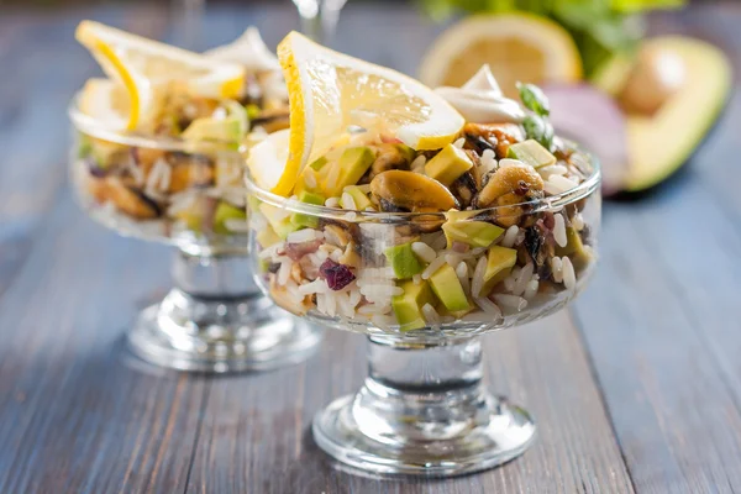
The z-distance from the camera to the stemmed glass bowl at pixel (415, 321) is 18.5 inches.
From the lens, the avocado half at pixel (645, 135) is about 31.3 inches away.
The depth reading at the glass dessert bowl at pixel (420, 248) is 18.3 inches.
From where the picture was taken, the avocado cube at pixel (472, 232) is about 18.2 inches away.
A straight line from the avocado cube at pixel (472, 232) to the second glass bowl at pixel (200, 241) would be 5.7 inches long.
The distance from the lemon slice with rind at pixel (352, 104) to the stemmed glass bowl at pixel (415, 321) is 2.5 inches.
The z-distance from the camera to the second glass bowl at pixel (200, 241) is 22.8 inches.
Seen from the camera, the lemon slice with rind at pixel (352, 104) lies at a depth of 19.3 inches.
